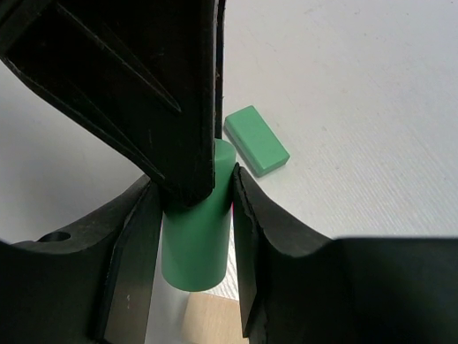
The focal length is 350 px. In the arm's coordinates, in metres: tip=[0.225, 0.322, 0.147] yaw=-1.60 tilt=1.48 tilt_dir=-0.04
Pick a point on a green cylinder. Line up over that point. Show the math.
Green cylinder: at (196, 233)
Spot straight below the gripper: (198, 175)
Gap right in the picture ≈ 0.001 m
Gap up in the picture ≈ -0.025 m
Picture right, in the arm's axes = (cos(yaw), sin(yaw)) = (cos(-1.60), sin(-1.60)) = (-0.029, -1.000)
Picture up, in the arm's axes = (-sin(yaw), cos(yaw)) = (1.000, -0.029)
Move = gap right · picture right + gap up · picture up = 0.001 · (-0.029, -1.000) + (-0.025) · (1.000, -0.029) = (-0.025, 0.000) m
Target = tip + move = (0.225, 0.322) + (-0.025, 0.000) = (0.200, 0.322) m
Distance to move = √((-0.025)² + 0.000²) = 0.025 m
Lined up to begin with (within 0.02 m)? 0.025 ≥ 0.02, so no
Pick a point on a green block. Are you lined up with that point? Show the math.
Green block: at (260, 149)
Spot straight below the gripper: (198, 175)
Gap right in the picture ≈ 0.057 m
Gap up in the picture ≈ 0.086 m
Picture right, in the arm's axes = (cos(yaw), sin(yaw)) = (cos(-1.60), sin(-1.60)) = (-0.029, -1.000)
Picture up, in the arm's axes = (-sin(yaw), cos(yaw)) = (1.000, -0.029)
Move = gap right · picture right + gap up · picture up = 0.057 · (-0.029, -1.000) + 0.086 · (1.000, -0.029) = (0.084, -0.059) m
Target = tip + move = (0.225, 0.322) + (0.084, -0.059) = (0.309, 0.263) m
Distance to move = √(0.084² + (-0.059)²) = 0.103 m
Lined up (within 0.02 m)? 0.103 ≥ 0.02, so no
